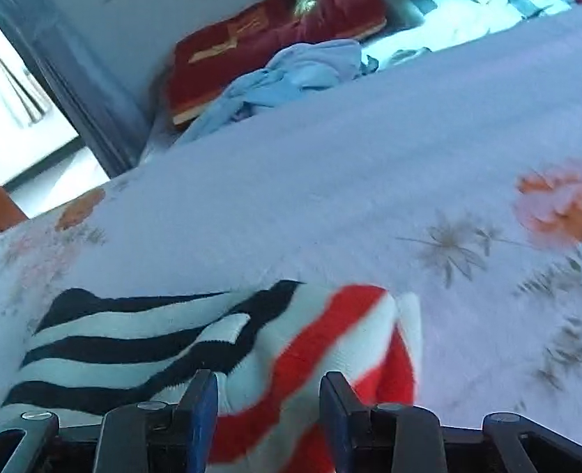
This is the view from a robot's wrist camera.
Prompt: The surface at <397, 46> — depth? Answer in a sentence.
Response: From where the picture was taken, the surface at <397, 46> is about 1.088 m away.

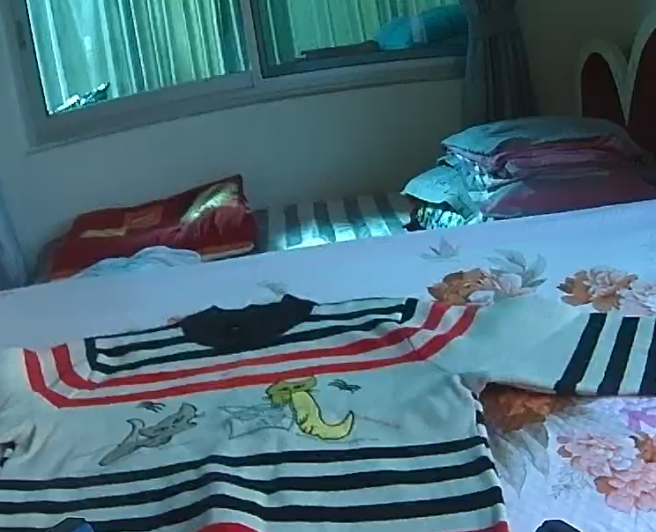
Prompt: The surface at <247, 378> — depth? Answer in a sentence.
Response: From where the picture was taken, the surface at <247, 378> is about 0.644 m away.

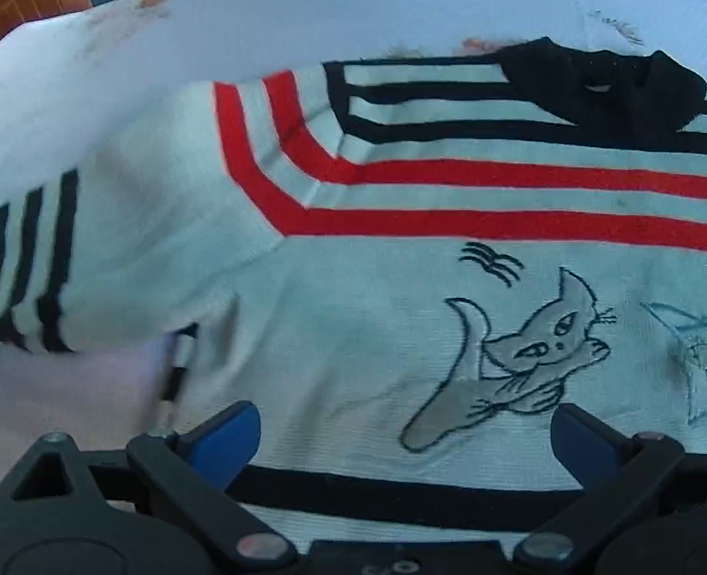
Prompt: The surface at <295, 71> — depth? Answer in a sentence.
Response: From where the picture was taken, the surface at <295, 71> is about 0.311 m away.

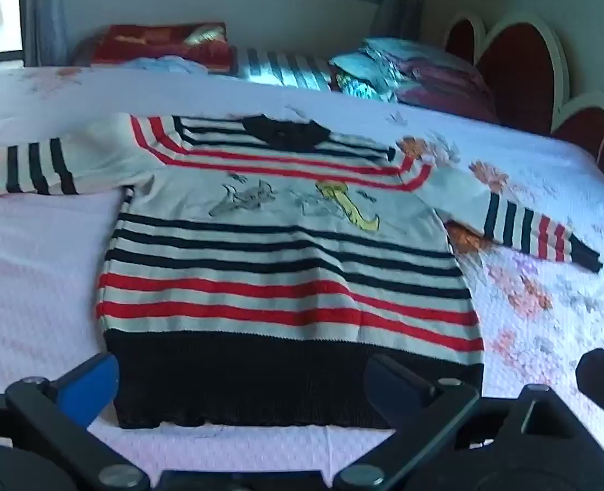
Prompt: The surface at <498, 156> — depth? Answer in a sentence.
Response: From where the picture was taken, the surface at <498, 156> is about 0.837 m away.

